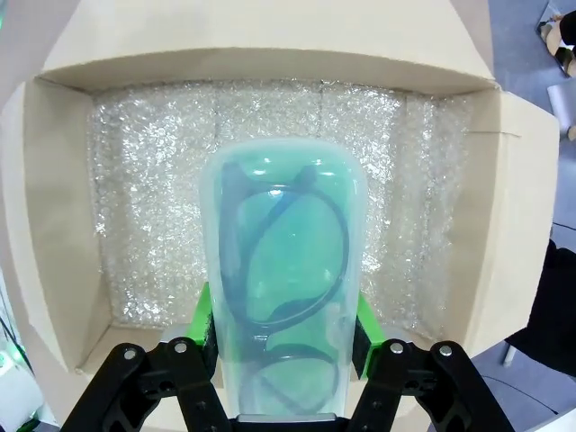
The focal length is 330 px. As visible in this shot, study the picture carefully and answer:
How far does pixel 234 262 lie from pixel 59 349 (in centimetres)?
22.3

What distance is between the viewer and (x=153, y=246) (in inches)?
11.64

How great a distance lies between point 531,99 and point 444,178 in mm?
1535

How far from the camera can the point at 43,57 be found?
0.251 m

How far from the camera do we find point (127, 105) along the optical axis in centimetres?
26.7

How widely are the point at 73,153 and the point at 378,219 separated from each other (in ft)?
0.951

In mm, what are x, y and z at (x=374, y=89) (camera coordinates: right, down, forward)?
(83, -128, 290)

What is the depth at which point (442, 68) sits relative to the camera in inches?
8.05

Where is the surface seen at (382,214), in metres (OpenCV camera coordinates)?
(0.092, -0.007, 0.311)

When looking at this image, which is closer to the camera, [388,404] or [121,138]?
[388,404]

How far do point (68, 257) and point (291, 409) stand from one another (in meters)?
0.229

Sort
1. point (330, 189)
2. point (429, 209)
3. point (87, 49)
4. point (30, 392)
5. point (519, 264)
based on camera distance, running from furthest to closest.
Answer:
point (30, 392) > point (429, 209) > point (519, 264) > point (87, 49) > point (330, 189)

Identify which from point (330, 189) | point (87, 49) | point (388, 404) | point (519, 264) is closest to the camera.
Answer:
point (388, 404)

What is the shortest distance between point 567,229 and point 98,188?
1962 millimetres

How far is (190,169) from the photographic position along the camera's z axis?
0.287 meters

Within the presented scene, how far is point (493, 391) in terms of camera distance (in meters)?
1.484

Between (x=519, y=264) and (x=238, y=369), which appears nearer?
(x=238, y=369)

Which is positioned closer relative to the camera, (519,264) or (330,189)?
(330,189)

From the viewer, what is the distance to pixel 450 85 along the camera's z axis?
242mm

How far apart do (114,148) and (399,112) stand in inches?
10.92

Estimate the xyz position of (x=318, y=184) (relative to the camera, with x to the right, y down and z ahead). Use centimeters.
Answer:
(1.0, -1.2, 10.7)

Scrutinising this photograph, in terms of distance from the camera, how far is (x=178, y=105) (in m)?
0.274

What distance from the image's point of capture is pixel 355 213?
112mm
